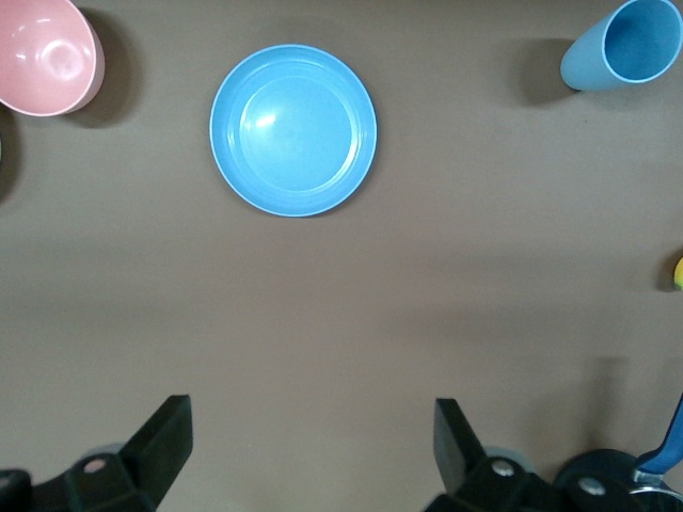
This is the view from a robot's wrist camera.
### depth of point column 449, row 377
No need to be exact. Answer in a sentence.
That's 583 mm.

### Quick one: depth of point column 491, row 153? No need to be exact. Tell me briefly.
About 519 mm from the camera.

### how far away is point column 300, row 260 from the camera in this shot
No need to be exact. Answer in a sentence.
It's roughly 547 mm from the lens.

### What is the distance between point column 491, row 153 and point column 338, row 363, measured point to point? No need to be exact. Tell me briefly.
Approximately 345 mm.

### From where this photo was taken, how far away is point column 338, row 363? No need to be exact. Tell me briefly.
Depth: 578 mm.

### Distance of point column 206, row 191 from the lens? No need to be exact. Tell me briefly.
528 mm from the camera.

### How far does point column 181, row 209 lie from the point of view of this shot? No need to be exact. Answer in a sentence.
I'd say 533 mm.

